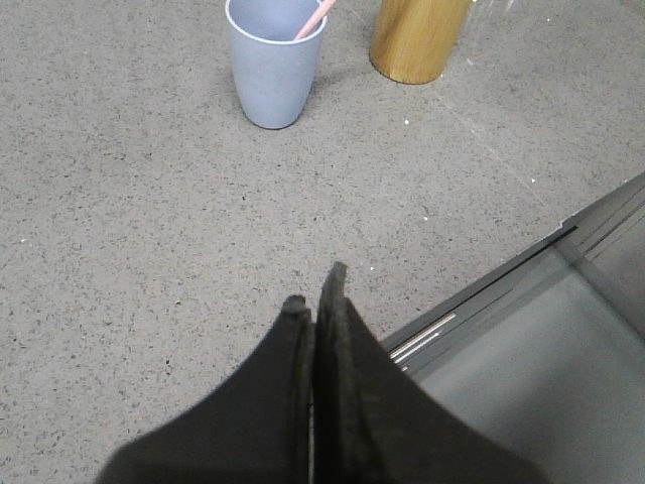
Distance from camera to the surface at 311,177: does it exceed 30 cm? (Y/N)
Y

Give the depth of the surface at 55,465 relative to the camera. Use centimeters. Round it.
29 cm

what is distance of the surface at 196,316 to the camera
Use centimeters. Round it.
35 cm

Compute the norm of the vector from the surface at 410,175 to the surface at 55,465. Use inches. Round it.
13 in

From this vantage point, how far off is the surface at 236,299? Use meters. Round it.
0.36 m

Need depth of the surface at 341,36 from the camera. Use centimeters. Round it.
55 cm

